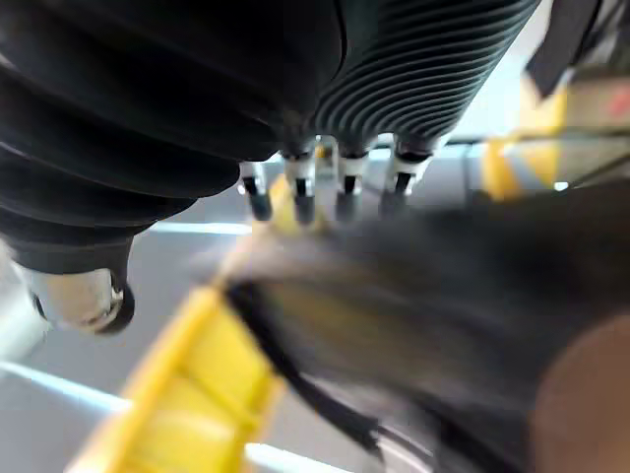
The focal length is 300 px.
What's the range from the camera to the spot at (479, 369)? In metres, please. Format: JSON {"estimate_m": 0.091}
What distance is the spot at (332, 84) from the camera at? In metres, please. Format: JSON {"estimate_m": 0.071}
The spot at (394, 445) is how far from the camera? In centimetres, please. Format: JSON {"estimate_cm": 8.7}
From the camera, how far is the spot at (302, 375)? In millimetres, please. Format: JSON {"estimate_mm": 100}
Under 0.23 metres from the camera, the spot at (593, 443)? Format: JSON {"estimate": true}
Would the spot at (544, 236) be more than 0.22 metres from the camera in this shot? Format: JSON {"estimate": false}
